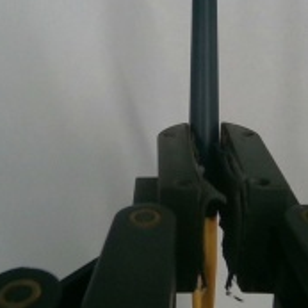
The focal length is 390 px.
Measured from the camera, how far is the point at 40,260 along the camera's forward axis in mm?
171

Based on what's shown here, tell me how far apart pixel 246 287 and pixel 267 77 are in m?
0.120

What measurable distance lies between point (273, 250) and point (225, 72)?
115 millimetres

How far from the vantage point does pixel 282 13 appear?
17.9cm

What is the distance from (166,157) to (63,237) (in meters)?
0.100

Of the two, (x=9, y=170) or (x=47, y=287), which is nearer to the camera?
(x=47, y=287)

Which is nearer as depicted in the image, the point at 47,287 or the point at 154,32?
the point at 47,287

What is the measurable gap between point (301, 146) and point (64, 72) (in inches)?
4.46

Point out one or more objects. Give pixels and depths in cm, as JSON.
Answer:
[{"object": "dark blue pencil", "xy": [202, 34], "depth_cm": 9.1}]

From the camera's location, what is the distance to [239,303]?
0.167 m

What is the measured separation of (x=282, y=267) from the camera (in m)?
0.074

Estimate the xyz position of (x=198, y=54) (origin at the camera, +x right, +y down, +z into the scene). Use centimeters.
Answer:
(1.1, -2.4, 9.2)

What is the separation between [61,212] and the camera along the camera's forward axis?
0.172 m

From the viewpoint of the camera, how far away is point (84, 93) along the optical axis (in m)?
0.177

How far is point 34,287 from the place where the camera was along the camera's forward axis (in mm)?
60

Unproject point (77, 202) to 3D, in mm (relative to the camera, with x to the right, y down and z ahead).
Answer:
(-33, 21, 173)

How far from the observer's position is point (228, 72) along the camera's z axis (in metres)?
0.177
